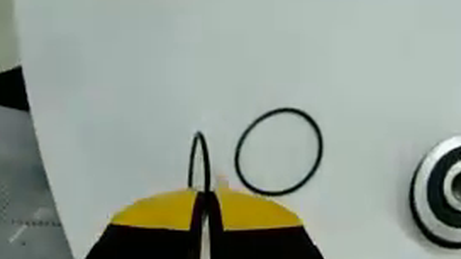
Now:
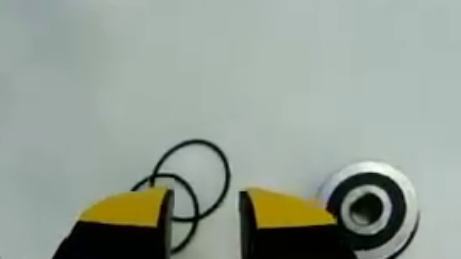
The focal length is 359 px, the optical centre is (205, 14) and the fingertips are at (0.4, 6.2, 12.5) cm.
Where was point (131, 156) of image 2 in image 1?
[211, 125]
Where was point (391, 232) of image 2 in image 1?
out of view
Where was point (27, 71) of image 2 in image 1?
[94, 40]
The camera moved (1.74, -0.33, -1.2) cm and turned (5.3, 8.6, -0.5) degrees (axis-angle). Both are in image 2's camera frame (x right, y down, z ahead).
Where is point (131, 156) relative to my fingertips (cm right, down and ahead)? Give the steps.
In image 1: (211, 125)
Lens distortion: too large to triangulate
Depth by eye ≈ 18.7 cm
Right of the camera ≈ -4.2 cm
Down from the camera ≈ 8.0 cm
Offset = (right, down, depth) - fingertips = (-4.2, 8.0, 18.7) - (0.4, 6.2, 12.5) = (-4.6, 1.8, 6.2) cm
If I closed now, would that point be between the fingertips? no
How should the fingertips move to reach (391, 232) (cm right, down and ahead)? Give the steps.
In image 1: out of view, so can't triangulate
Depth by eye ≈ 10.0 cm
Right of the camera ≈ 6.7 cm
Down from the camera ≈ 7.9 cm
Offset = (right, down, depth) - fingertips = (6.7, 7.9, 10.0) - (0.4, 6.2, 12.5) = (6.3, 1.7, -2.5) cm
If I closed now, would that point be between the fingertips? no
